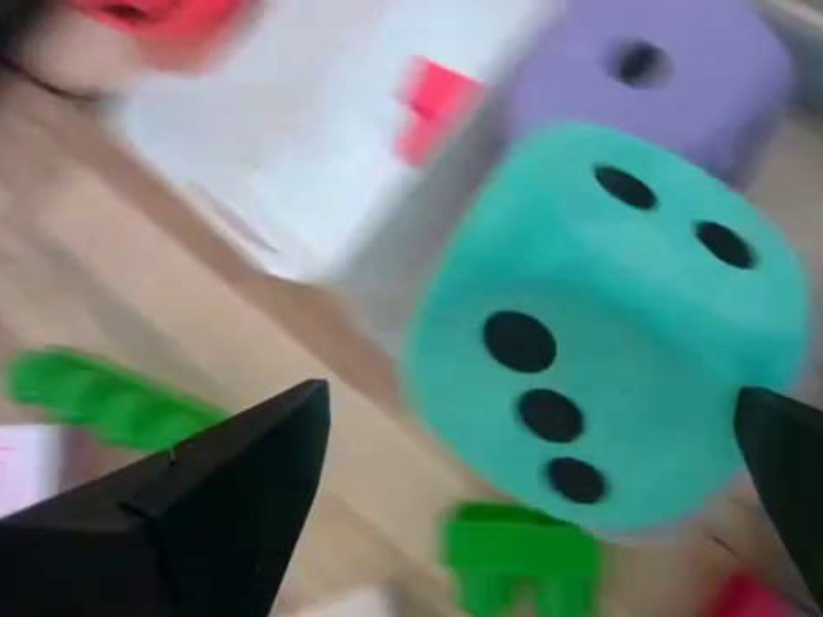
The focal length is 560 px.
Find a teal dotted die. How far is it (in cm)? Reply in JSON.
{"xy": [614, 302], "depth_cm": 10.5}
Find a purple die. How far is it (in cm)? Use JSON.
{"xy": [667, 69], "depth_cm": 17.9}
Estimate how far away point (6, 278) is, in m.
0.337
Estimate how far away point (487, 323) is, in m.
0.116
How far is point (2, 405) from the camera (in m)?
0.318
